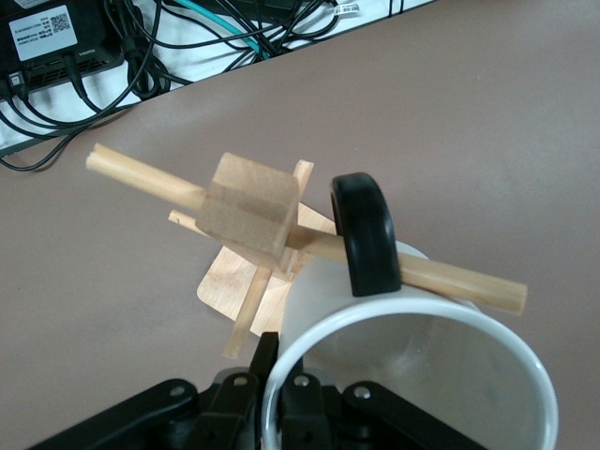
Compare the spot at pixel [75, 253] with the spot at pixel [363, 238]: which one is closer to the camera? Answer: spot at pixel [363, 238]
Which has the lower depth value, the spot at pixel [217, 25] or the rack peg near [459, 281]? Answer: rack peg near [459, 281]
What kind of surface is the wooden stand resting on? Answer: It is resting on a plain, smooth, brownish-grey surface that looks like a tabletop.
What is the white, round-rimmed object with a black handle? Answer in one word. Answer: Mug
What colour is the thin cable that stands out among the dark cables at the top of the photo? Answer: It is light blue or teal.
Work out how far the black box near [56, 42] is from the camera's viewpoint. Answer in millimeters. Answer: 447
